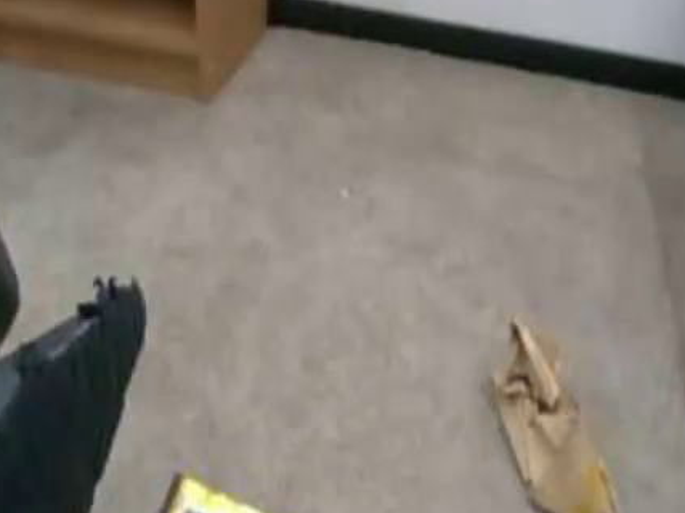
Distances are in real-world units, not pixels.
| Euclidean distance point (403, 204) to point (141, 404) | 436 millimetres |
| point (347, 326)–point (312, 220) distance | 187 millimetres |
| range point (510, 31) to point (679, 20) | 294 millimetres |
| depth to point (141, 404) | 746 millimetres |
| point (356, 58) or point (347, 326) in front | Point (347, 326) |
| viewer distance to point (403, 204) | 1050 millimetres |
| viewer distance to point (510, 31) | 1423 millimetres |
